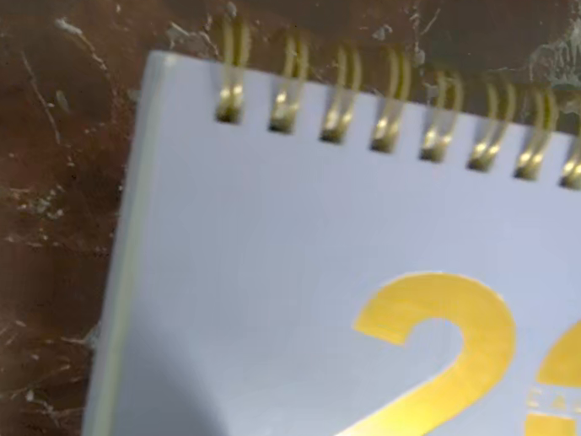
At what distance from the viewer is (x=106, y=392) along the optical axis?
0.085 metres

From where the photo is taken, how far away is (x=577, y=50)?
301 mm

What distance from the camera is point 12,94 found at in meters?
0.141

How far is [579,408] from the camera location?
0.342 feet

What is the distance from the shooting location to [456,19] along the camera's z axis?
24.2 cm

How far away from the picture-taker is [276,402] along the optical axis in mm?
90

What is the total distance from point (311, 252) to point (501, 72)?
214 mm

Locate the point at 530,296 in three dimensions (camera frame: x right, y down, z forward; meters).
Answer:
(0.036, 0.011, 0.095)

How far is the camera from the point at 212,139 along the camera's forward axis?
78 millimetres

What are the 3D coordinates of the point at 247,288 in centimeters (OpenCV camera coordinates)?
(-0.7, 1.0, 8.5)

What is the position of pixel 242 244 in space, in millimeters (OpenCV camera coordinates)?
(-8, 4, 83)

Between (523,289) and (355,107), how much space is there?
0.039 metres

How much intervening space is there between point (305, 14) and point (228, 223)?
0.131m

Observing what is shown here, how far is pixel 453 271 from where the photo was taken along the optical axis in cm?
9.1

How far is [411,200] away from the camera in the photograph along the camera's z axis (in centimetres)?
8.6
